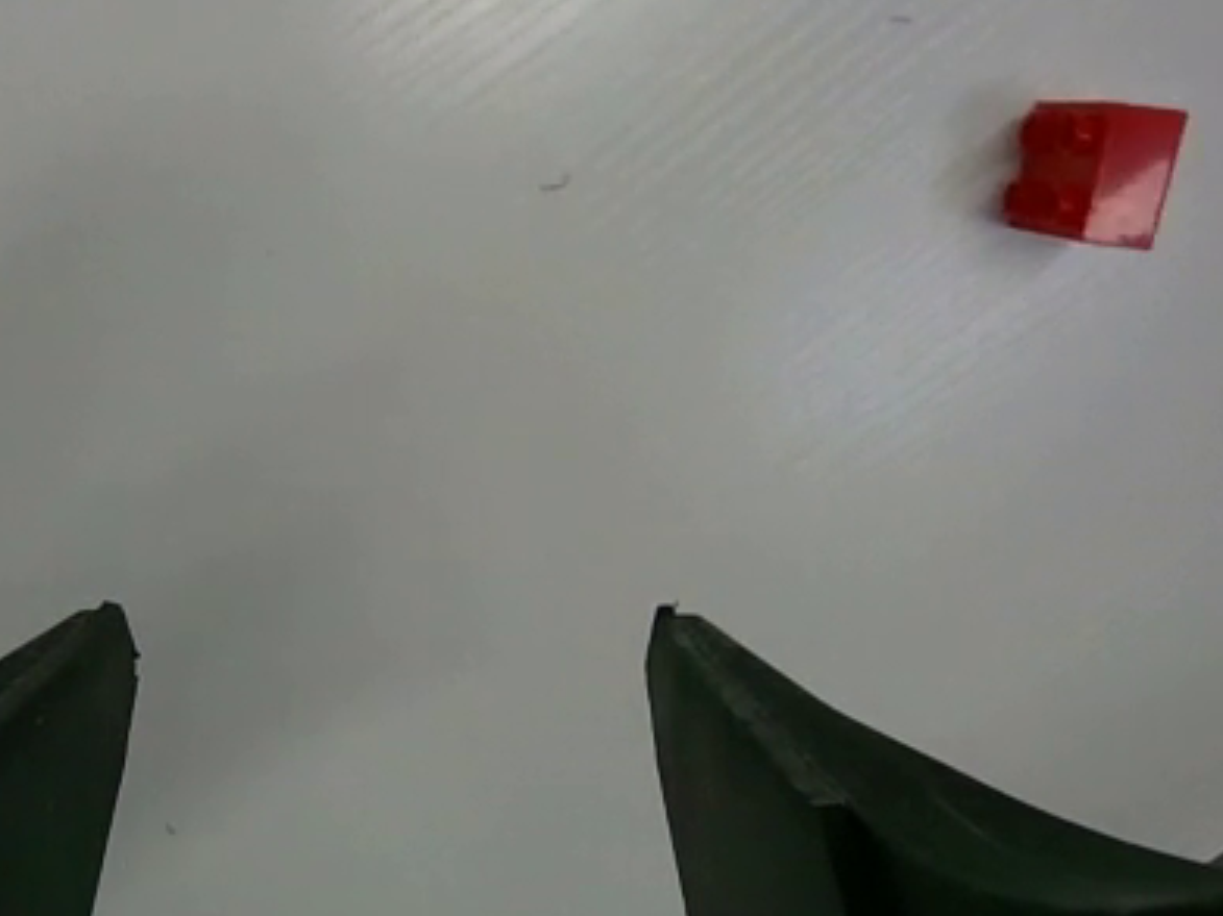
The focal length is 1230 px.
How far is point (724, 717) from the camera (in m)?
0.112
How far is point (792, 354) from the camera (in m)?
0.315
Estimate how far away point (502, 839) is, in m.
0.351
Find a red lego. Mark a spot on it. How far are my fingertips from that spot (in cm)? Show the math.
Where the fingertips would meet: at (384, 638), depth ≈ 14.9 cm
Red lego: at (1093, 186), depth ≈ 27.8 cm
Ahead = object depth - fingertip depth = 27.8 - 14.9 = 12.9 cm
Right of the fingertips ≈ 15.6 cm
Down from the fingertips ≈ -8.7 cm
Straight-line distance = √(ahead² + right² + down²) = √(12.9² + 15.6² + (-8.7)²) = 22.0 cm
